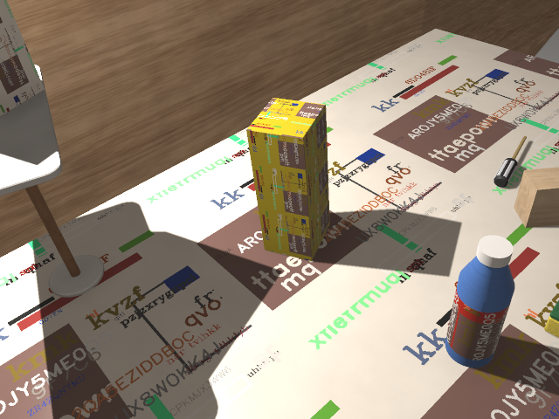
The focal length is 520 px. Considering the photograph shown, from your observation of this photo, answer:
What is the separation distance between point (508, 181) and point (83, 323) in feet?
2.06

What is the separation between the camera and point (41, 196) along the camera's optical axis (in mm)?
623

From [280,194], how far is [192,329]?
0.20 metres

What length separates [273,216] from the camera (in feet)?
2.21

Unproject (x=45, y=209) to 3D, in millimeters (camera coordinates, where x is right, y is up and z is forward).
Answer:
(-286, -1, 633)

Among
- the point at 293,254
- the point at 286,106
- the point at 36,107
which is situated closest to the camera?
the point at 36,107

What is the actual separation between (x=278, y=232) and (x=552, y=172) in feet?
1.24

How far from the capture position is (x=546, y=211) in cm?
69.6

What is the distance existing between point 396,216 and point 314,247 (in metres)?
0.14

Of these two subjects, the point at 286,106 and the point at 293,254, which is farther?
the point at 293,254

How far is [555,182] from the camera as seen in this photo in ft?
2.22

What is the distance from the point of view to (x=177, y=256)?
28.84 inches

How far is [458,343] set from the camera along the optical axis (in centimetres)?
55.0

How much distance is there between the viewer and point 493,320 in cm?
50.8

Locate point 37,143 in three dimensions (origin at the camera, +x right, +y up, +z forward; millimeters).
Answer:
(-239, 65, 511)

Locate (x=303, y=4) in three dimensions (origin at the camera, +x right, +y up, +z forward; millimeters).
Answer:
(46, 392, 990)

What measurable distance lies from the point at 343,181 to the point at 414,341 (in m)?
0.31

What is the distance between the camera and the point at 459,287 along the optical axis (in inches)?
20.13

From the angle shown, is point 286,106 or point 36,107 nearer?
point 36,107

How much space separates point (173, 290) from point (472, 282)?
379 mm

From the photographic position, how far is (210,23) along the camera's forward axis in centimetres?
87.1

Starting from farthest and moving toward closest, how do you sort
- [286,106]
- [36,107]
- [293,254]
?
[293,254] → [286,106] → [36,107]

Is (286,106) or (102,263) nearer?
(286,106)
